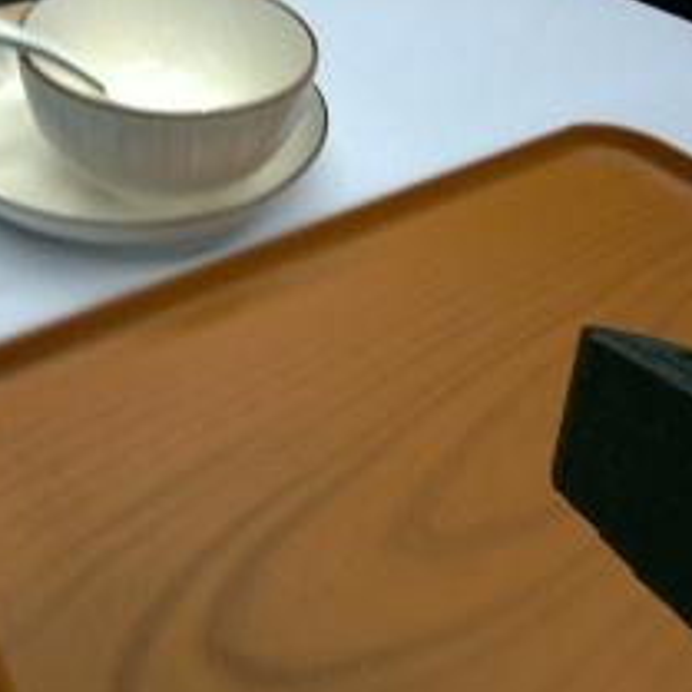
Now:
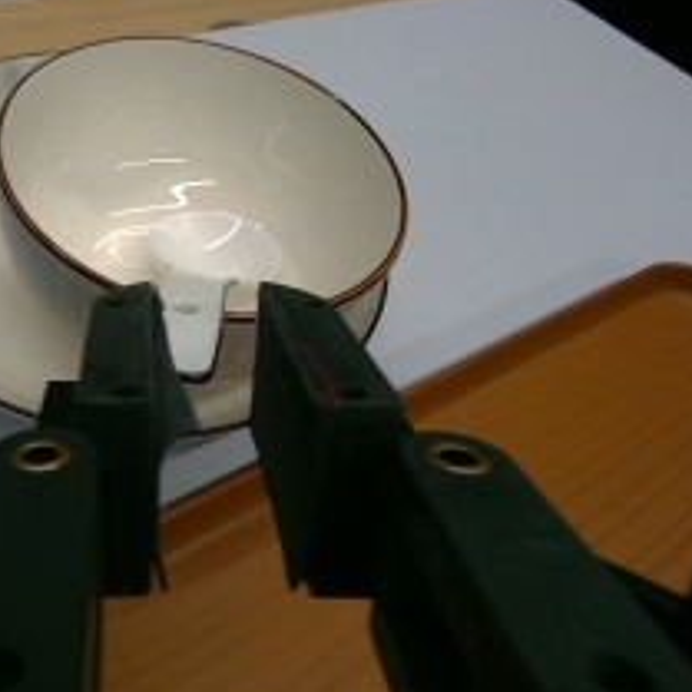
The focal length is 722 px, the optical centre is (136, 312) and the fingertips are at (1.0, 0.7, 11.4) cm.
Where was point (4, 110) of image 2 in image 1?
[25, 18]
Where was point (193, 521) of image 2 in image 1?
[199, 281]
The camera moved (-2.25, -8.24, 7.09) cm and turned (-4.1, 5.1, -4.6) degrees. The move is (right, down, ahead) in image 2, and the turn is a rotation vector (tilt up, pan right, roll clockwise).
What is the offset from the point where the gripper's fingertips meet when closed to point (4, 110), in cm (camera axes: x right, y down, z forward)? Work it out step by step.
Same point in image 1: (25, 18)
Lens distortion: small
Corrected for the turn = (25, 18) rotated by (4.1, -5.1, 4.6) degrees = (-19, -61)
Parallax in y = -61 - 110 = -171 px
Pixels from centre = -61 - 312 = -373 px
Depth = (focal length * move down - pixels from centre * move ahead) / parallax = (722 * (-8.24) - (-373) * 7.09) / (-171) = (-5949.28 - (-2644.57)) / (-171) = -3304.71 / (-171) = 19.3 cm
Right of the camera = (x - centre x) * depth / focal length = (4 - 136) * 19.3 / 722 = -3.5 cm
Down from the camera = (y - centre y) * depth / focal length = (110 - 312) * 19.3 / 722 = -5.4 cm
From the fingertips = (right, down, depth) - fingertips = (-3.5, -5.4, 19.3) - (1.0, 0.7, 11.4) = (-4.5, -6.1, 7.9) cm
Between the fingers? no
